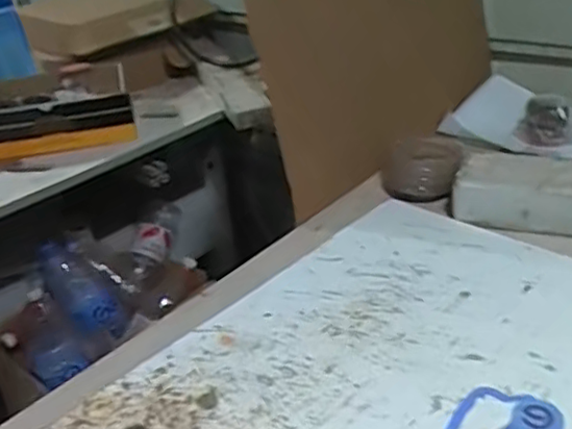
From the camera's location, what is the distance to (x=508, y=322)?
681 millimetres

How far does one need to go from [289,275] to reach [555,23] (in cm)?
74.0

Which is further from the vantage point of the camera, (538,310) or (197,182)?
(197,182)

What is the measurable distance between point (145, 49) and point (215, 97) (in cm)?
37.7

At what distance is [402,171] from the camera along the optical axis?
36.39 inches

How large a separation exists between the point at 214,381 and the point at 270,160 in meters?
0.791

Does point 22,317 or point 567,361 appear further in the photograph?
point 22,317

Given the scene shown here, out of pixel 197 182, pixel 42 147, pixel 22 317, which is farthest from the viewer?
pixel 197 182

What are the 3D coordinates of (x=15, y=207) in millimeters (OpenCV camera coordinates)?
(-520, -13, 1275)

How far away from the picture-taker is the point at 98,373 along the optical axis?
69.7 centimetres

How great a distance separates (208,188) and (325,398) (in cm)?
136.2

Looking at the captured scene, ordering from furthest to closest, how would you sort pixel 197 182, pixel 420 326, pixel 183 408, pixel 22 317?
pixel 197 182 → pixel 22 317 → pixel 420 326 → pixel 183 408

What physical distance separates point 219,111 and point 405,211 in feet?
2.083

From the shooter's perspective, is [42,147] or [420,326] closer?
[420,326]

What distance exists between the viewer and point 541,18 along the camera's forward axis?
3.883 feet

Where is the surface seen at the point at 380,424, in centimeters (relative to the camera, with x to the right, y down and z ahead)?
(8.4, 18.5, 58.3)

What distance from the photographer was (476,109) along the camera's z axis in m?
1.154

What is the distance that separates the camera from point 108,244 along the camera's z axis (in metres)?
1.773

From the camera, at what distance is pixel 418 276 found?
76.1 centimetres

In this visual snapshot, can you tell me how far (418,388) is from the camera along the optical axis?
616 mm

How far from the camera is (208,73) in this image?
59.81 inches

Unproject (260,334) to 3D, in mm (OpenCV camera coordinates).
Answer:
(-27, 128, 703)

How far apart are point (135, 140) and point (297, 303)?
2.346 feet
